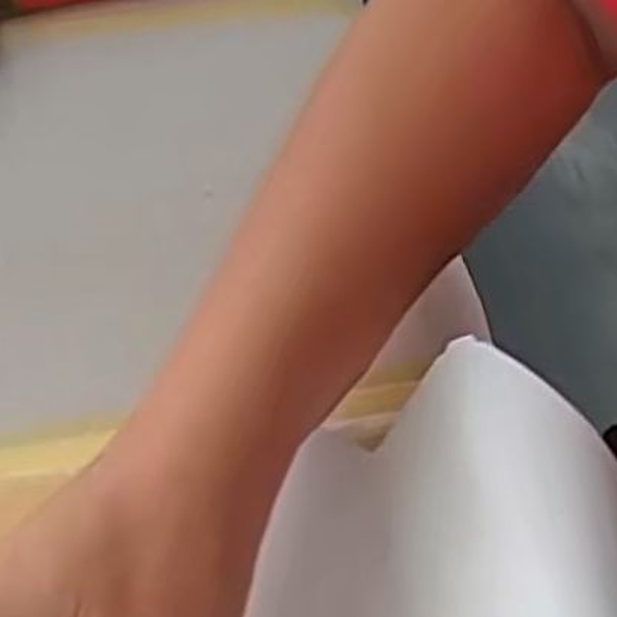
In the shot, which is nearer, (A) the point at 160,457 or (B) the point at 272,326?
(A) the point at 160,457

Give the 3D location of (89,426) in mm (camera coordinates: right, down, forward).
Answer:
(-72, 39, 349)

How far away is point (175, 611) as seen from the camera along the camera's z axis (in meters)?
0.229

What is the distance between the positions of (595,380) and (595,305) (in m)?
0.111

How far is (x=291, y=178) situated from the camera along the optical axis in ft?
0.981

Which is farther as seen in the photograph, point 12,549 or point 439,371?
point 439,371

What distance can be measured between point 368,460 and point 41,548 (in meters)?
0.121

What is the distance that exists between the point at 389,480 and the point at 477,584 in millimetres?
38

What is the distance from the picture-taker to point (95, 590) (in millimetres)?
221

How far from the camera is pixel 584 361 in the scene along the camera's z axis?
139.1 centimetres

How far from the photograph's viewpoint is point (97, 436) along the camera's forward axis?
348 mm

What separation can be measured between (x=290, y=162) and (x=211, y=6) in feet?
0.721

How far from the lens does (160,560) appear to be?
233 mm

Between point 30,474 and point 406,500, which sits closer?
point 406,500

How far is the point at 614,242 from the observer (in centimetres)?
131.5

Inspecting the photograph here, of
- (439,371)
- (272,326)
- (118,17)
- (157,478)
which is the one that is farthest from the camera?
(118,17)

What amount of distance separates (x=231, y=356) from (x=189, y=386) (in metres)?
0.014

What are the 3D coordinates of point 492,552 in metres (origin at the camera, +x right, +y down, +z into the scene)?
(0.050, 0.067, 0.296)

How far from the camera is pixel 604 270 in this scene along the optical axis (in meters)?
1.334

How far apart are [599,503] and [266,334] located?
0.328ft

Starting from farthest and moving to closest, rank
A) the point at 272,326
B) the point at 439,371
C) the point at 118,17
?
the point at 118,17
the point at 439,371
the point at 272,326

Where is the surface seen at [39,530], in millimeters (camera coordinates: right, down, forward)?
(-57, 47, 225)

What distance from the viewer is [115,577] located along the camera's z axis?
0.737ft
